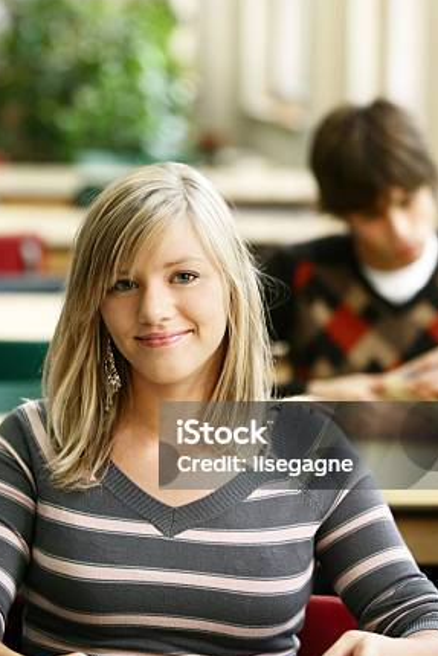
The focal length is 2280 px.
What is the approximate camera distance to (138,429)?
1870mm

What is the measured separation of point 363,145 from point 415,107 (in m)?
5.95

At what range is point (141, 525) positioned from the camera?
5.97ft

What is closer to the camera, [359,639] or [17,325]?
[359,639]

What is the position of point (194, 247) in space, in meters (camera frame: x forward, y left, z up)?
(1.82, 0.02, 0.06)

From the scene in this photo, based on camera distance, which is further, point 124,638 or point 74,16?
point 74,16

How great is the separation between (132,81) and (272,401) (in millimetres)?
9205

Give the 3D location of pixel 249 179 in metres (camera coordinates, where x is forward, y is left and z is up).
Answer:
(9.76, -0.13, 0.64)

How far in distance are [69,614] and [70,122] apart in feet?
29.4

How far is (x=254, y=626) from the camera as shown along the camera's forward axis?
189cm

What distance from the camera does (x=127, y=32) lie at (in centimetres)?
1081

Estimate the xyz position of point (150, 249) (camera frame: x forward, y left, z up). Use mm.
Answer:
(1797, 54, 62)

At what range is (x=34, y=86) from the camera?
36.6ft

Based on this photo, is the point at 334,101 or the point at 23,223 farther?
the point at 334,101

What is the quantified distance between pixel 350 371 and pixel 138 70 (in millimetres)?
7094

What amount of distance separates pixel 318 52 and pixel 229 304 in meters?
8.84

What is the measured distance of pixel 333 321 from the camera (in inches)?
150

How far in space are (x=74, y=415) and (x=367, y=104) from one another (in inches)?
76.4

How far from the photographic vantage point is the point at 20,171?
10.1 m

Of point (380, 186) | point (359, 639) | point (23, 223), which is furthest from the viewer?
point (23, 223)

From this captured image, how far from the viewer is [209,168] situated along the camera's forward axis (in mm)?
10690

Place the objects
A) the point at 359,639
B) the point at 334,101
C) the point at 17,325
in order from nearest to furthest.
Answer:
the point at 359,639, the point at 17,325, the point at 334,101

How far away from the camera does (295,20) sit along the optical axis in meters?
13.3
